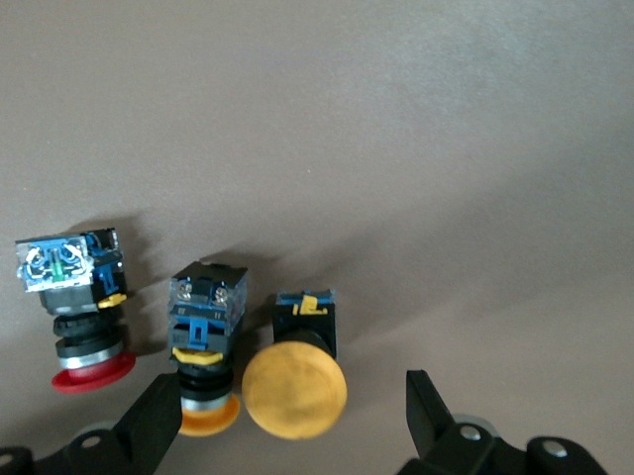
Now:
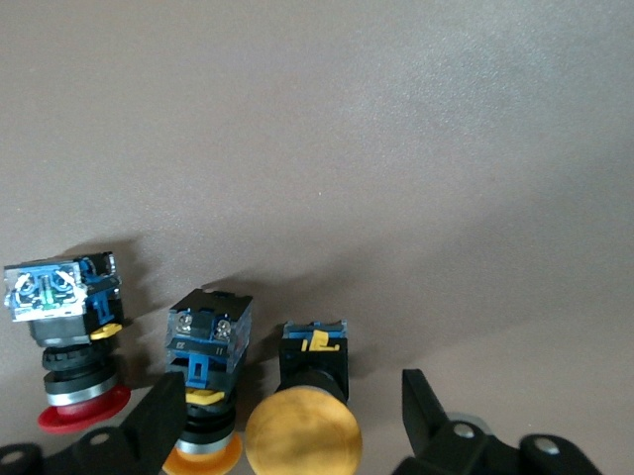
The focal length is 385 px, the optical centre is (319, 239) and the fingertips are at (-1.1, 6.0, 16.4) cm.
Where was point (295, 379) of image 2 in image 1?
[287, 337]
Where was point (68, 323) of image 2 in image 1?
[77, 292]
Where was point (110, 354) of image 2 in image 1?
[115, 323]
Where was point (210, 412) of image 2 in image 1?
[210, 371]
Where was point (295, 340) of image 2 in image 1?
[287, 306]
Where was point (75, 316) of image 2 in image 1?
[83, 286]
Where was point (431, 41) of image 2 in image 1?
[411, 26]
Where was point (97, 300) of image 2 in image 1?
[103, 272]
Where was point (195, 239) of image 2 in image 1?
[193, 215]
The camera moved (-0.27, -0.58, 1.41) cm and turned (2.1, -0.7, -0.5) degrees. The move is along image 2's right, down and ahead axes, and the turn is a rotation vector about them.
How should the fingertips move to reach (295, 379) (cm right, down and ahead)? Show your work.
In image 1: (287, 337)
Lens distortion: small
Without the rotation = (287, 337) rotated by (-2.1, 0.7, 0.5) degrees = (291, 352)
Parallax in y = 352 - 379 = -27 px
Pixels from centre = 352 - 239 = 113 px
Depth = (focal length * move down - pixels from centre * move ahead) / parallax = (385 * (-0.58) - 113 * 1.41) / (-27) = (-223.3 - 159.33) / (-27) = -382.63 / (-27) = 14.2 cm
Right of the camera = (x - centre x) * depth / focal length = (295 - 319) * 14.2 / 385 = -0.9 cm
Down from the camera = (y - centre y) * depth / focal length = (379 - 239) * 14.2 / 385 = 5.2 cm
Offset = (right, down, depth) - fingertips = (-0.9, 5.2, 14.2) - (-1.1, 6.0, 16.4) = (0.2, -0.8, -2.2) cm
Between the fingers? maybe
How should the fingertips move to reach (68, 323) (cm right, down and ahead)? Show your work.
In image 1: (77, 292)
Lens distortion: small
Without the rotation = (77, 292) rotated by (-2.1, 0.7, 0.5) degrees = (82, 304)
Parallax in y = 304 - 323 = -19 px
Pixels from centre = 304 - 239 = 65 px
Depth = (focal length * move down - pixels from centre * move ahead) / parallax = (385 * (-0.58) - 65 * 1.41) / (-19) = (-223.3 - 91.65) / (-19) = -314.95 / (-19) = 16.6 cm
Right of the camera = (x - centre x) * depth / focal length = (68 - 319) * 16.6 / 385 = -10.8 cm
Down from the camera = (y - centre y) * depth / focal length = (323 - 239) * 16.6 / 385 = 3.6 cm
Offset = (right, down, depth) - fingertips = (-10.8, 3.6, 16.6) - (-1.1, 6.0, 16.4) = (-9.7, -2.4, 0.2) cm
Between the fingers? no
